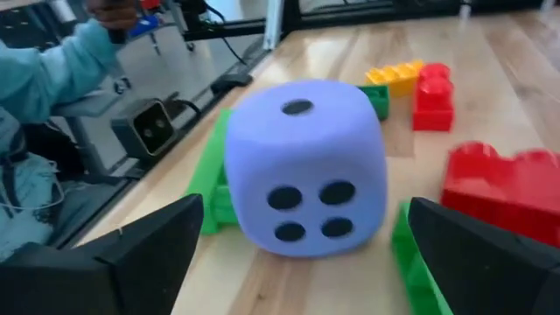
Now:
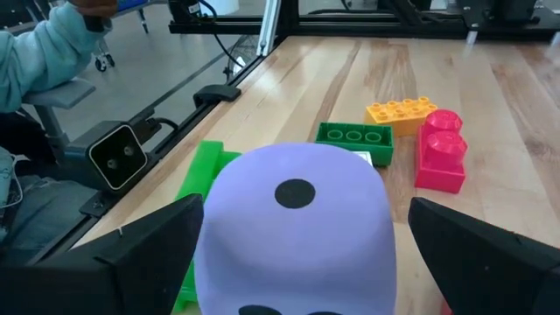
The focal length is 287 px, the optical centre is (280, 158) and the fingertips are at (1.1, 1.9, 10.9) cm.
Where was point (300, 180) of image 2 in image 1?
[301, 99]
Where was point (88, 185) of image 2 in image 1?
[130, 155]
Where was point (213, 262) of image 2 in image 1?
[241, 159]
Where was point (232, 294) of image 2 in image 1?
[259, 179]
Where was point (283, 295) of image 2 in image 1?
[297, 171]
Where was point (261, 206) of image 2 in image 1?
[271, 117]
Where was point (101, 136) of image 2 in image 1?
[139, 110]
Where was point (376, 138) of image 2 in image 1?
[375, 95]
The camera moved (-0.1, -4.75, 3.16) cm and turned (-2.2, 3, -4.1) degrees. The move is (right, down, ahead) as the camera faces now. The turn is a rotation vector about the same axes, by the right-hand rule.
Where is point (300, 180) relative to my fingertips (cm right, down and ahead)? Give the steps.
Match in image 1: (301, 99)
Lens distortion: small
Without the rotation = (301, 99) rotated by (2.2, -3, 4.1) degrees = (291, 89)
Disparity in y = 89 - 180 = -91 px
Pixels from centre = 89 - 158 = -69 px
Depth = (focal length × move down - pixels from centre × move ahead) / disparity = (287 × (-4.75) - (-69) × 3.16) / (-91) = (-1363.25 - (-218.04)) / (-91) = -1145.21 / (-91) = 12.6 cm
Right of the camera = (x - centre x) × depth / focal length = (300 - 280) × 12.6 / 287 = 0.9 cm
Down from the camera = (y - centre y) × depth / focal length = (180 - 158) × 12.6 / 287 = 1.0 cm
Offset = (right, down, depth) - fingertips = (0.9, 1.0, 12.6) - (1.1, 1.9, 10.9) = (-0.2, -0.9, 1.7) cm
Would closing now pinch that exact spot? no
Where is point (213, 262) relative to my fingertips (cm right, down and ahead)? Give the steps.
Match in image 1: (241, 159)
Lens distortion: small
Without the rotation = (241, 159) rotated by (2.2, -3, 4.1) degrees = (226, 145)
Disparity in y = 145 - 262 = -117 px
Pixels from centre = 145 - 158 = -13 px
Depth = (focal length × move down - pixels from centre × move ahead) / disparity = (287 × (-4.75) - (-13) × 3.16) / (-117) = (-1363.25 - (-41.08)) / (-117) = -1322.17 / (-117) = 11.3 cm
Right of the camera = (x - centre x) × depth / focal length = (213 - 280) × 11.3 / 287 = -2.6 cm
Down from the camera = (y - centre y) × depth / focal length = (262 - 158) × 11.3 / 287 = 4.1 cm
Offset = (right, down, depth) - fingertips = (-2.6, 4.1, 11.3) - (1.1, 1.9, 10.9) = (-3.7, 2.2, 0.4) cm
Would closing now pinch that exact spot? no
